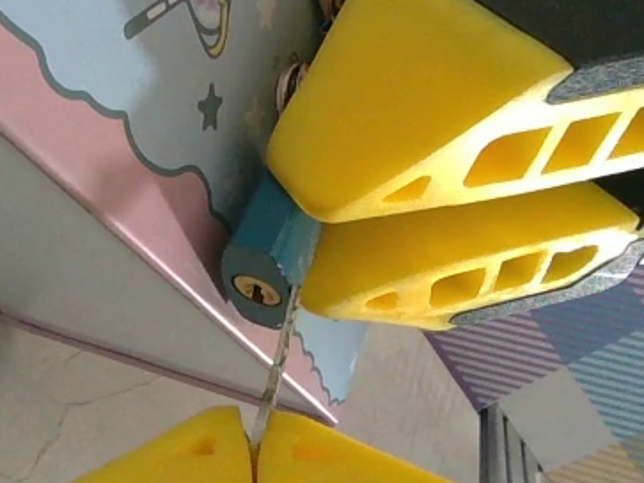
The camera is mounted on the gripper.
How much distance separates the camera from the spot at pixel (565,25)? roughly 96 millimetres
Depth estimate for the spot at pixel (320,261), please. roughly 119 millimetres
Need to know the nearer one: the spot at pixel (93,57) or the spot at pixel (259,130). the spot at pixel (93,57)
Give me the range from the camera to the spot at pixel (433,205). roughly 106 millimetres
In this picture, how far from the camera is the spot at pixel (389,190)? roughly 100 millimetres
In three-dimensional space, how far apart are the spot at pixel (235,357) and the spot at pixel (565,25)? roughly 85 millimetres
